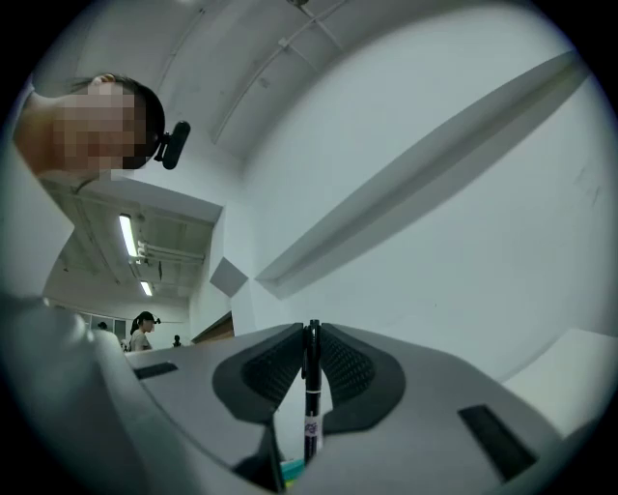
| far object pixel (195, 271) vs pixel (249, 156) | pixel (195, 271) |
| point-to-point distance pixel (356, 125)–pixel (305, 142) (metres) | 0.3 |
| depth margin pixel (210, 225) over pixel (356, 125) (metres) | 1.9 |
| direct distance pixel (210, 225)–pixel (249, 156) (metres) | 1.6 |
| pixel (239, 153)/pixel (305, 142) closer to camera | pixel (305, 142) |
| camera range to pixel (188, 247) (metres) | 2.6 |
